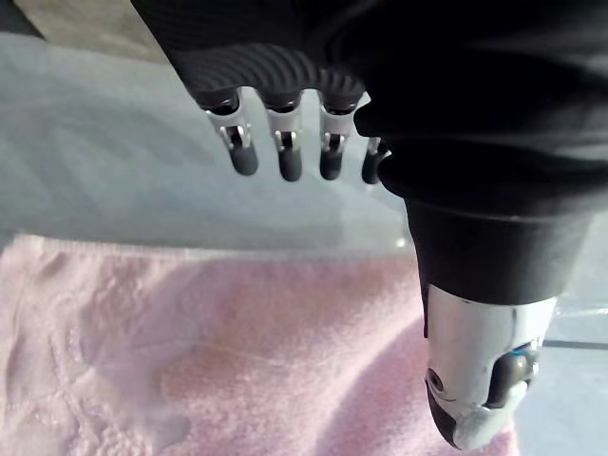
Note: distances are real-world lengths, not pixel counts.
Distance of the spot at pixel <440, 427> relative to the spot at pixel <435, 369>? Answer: 26 mm.
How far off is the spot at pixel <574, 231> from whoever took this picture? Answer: 64 mm.
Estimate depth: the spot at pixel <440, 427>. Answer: 105 mm.
